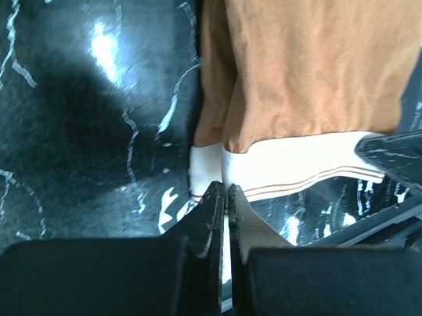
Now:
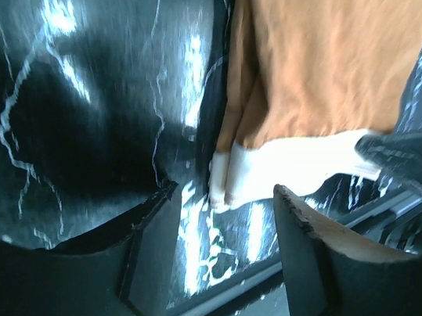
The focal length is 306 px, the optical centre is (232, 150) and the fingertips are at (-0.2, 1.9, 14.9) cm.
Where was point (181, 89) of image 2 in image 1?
[151, 98]
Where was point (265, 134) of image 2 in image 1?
[248, 136]
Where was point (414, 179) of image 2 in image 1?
[418, 182]
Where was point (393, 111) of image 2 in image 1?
[393, 110]
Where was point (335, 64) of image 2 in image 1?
[319, 60]
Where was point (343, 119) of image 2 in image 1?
[333, 118]
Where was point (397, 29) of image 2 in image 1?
[392, 24]
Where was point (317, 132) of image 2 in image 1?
[300, 131]
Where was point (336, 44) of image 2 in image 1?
[319, 40]
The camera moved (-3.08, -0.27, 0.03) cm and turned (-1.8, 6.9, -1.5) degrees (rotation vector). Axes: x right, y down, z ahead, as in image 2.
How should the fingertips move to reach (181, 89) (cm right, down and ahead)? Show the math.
In image 1: (151, 98)
Lens distortion: small
Without the rotation = (151, 98) rotated by (1.8, -6.9, 1.5) degrees = (111, 83)
Parallax in x = 111 - 181 = -70 px
Pixels from centre = 111 - 232 = -121 px
Depth = (focal length * move right - pixels from centre * move ahead) / parallax = (306 * (-3.08) - (-121) * 0.03) / (-70) = (-942.48 - (-3.63)) / (-70) = -938.85 / (-70) = 13.4 cm
Right of the camera = (x - centre x) * depth / focal length = (181 - 232) * 13.4 / 306 = -2.2 cm
Down from the camera = (y - centre y) * depth / focal length = (89 - 150) * 13.4 / 306 = -2.7 cm
From the fingertips = (right, down, depth) - fingertips = (-2.2, -2.7, 13.4) - (-0.2, 1.9, 14.9) = (-2.0, -4.6, -1.5) cm
Between the fingers? no
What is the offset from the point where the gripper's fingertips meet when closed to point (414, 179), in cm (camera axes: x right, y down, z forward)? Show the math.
In image 1: (418, 182)
Lens distortion: small
Without the rotation = (418, 182) rotated by (1.8, -6.9, 1.5) degrees = (370, 175)
Parallax in x = 370 - 414 = -44 px
Pixels from centre = 370 - 232 = 138 px
Depth = (focal length * move right - pixels from centre * move ahead) / parallax = (306 * (-3.08) - 138 * 0.03) / (-44) = (-942.48 - 4.14) / (-44) = -946.62 / (-44) = 21.5 cm
Right of the camera: about 13.0 cm
Down from the camera: about 2.0 cm
From the fingertips = (right, down, depth) - fingertips = (13.0, 2.0, 21.5) - (-0.2, 1.9, 14.9) = (13.2, 0.1, 6.6) cm
Between the fingers? no
